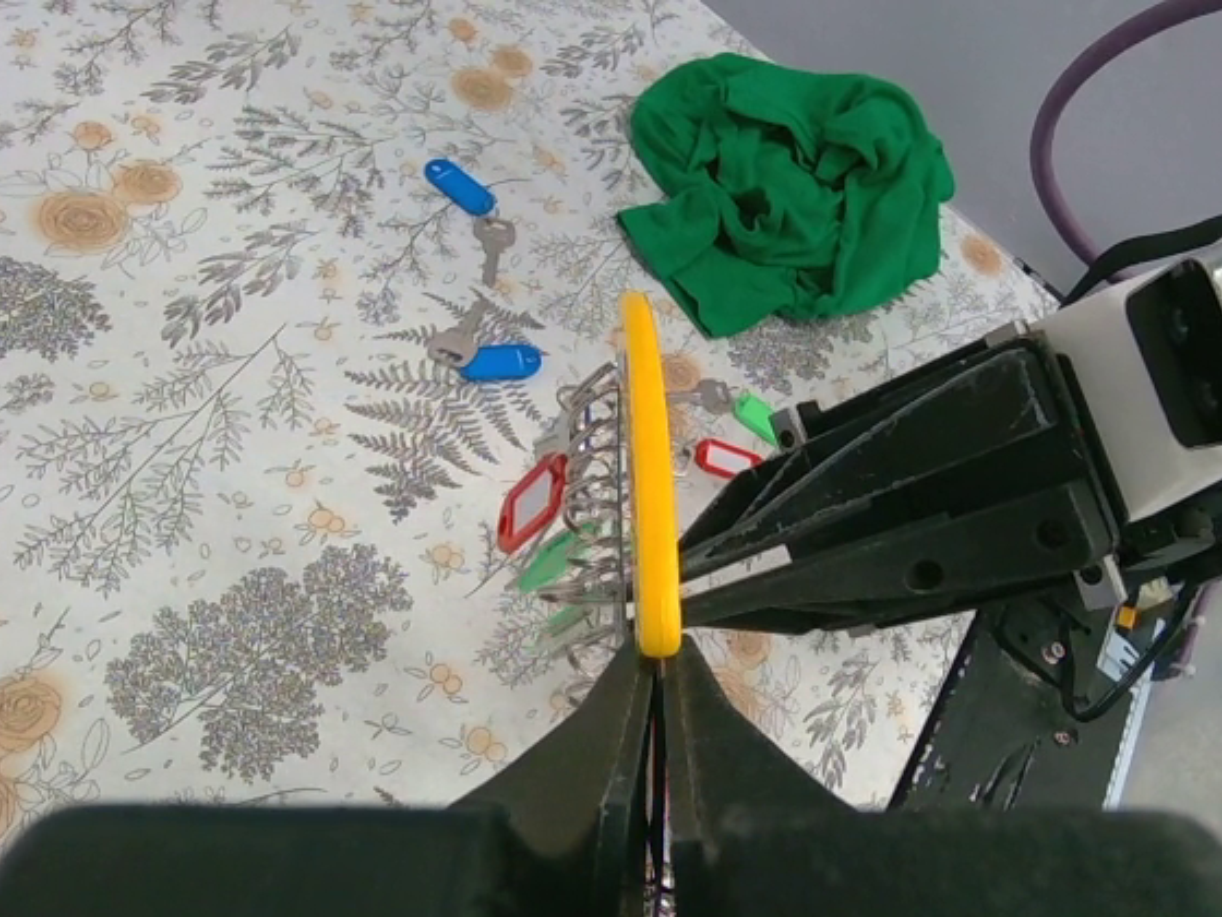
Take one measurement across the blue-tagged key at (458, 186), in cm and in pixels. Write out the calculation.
True size ≈ 4.9 cm
Edge pixels: (427, 163), (492, 211)
Apparent size = √((492 - 427)² + (211 - 163)²) = 81 px
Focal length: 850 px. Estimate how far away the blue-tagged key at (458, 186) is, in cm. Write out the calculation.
Distance = focal length · true size / apparent size = 850 · 4.9 / 81 = 51.4 cm
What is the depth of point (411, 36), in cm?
55.9
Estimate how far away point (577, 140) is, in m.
0.577
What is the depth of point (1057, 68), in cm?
64.8
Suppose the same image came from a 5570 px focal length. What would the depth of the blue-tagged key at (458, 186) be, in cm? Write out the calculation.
Distance = focal length · true size / apparent size = 5570 · 4.9 / 81 = 337.0 cm
